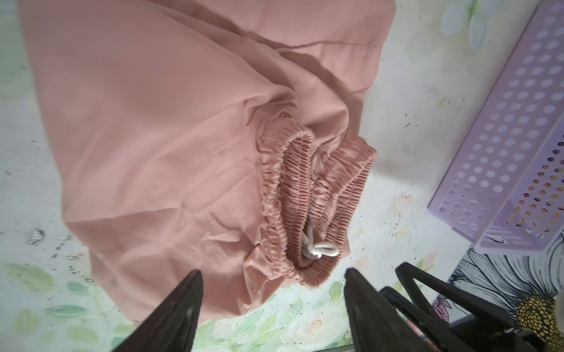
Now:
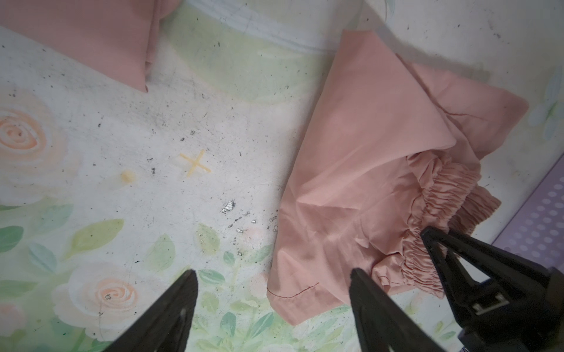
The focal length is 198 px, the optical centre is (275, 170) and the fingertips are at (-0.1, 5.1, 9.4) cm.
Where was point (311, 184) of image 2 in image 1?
[66, 197]
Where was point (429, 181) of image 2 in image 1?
[259, 148]
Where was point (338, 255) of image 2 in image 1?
[172, 266]
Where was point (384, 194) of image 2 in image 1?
[240, 173]
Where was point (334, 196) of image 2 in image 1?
[129, 201]
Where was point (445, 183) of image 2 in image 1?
[263, 151]
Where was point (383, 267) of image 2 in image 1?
[250, 261]
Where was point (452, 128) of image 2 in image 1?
[286, 68]
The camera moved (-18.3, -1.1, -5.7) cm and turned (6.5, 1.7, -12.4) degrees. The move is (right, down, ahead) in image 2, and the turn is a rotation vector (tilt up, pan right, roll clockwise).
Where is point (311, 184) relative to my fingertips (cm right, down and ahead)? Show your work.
Match in image 1: (66, 197)
Lens distortion: small
With the camera's turn undone = (66, 197) rotated by (-6.5, -1.7, 12.4) degrees = (48, 173)
Shift in x = 48 - 311 = -263 px
Pixels from centre = 48 - 275 = -227 px
Depth = (focal length * move right - pixels from centre * move ahead) / shift = (198 * (-18.3) - (-227) * (-5.7)) / (-263) = (-3623.4 - 1293.9) / (-263) = -4917.3 / (-263) = 18.7 cm
Right of the camera = (x - centre x) * depth / focal length = (311 - 275) * 18.7 / 198 = 3.4 cm
Down from the camera = (y - centre y) * depth / focal length = (184 - 170) * 18.7 / 198 = 1.3 cm
Offset = (right, down, depth) - fingertips = (3.4, 1.3, 18.7) - (-0.1, 5.1, 9.4) = (3.5, -3.8, 9.3) cm
Between the fingers? no
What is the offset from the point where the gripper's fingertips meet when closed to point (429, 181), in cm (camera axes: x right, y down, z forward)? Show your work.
Match in image 1: (259, 148)
Lens distortion: small
With the camera's turn undone = (259, 148) rotated by (-6.5, -1.7, 12.4) degrees = (256, 167)
Shift in x = 256 - 429 = -173 px
Pixels from centre = 256 - 275 = -19 px
Depth = (focal length * move right - pixels from centre * move ahead) / shift = (198 * (-18.3) - (-19) * (-5.7)) / (-173) = (-3623.4 - 108.3) / (-173) = -3731.7 / (-173) = 21.6 cm
Right of the camera = (x - centre x) * depth / focal length = (429 - 275) * 21.6 / 198 = 16.8 cm
Down from the camera = (y - centre y) * depth / focal length = (181 - 170) * 21.6 / 198 = 1.2 cm
Offset = (right, down, depth) - fingertips = (16.8, 1.2, 21.6) - (-0.1, 5.1, 9.4) = (16.9, -3.9, 12.2) cm
Between the fingers? no
